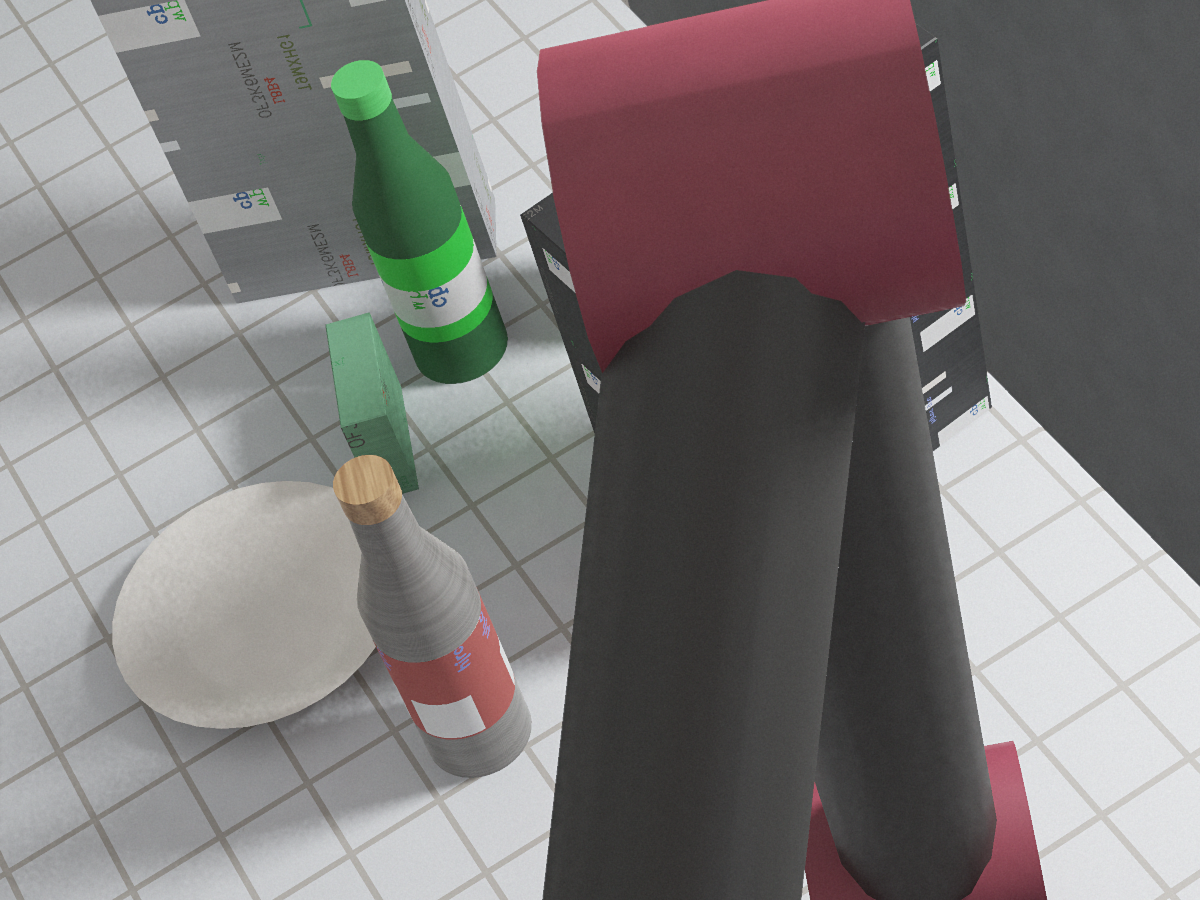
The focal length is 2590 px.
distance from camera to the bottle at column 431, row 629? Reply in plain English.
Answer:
Looks like 4.3 feet.
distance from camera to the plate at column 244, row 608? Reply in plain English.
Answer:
Looks like 5.0 feet.
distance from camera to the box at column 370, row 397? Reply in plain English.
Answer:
Looks like 4.9 feet.
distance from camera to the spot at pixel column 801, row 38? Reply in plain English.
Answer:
Looks like 2.2 feet.
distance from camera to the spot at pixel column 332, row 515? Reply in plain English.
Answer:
Looks like 5.0 feet.
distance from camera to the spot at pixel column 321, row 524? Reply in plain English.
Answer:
Looks like 5.0 feet.
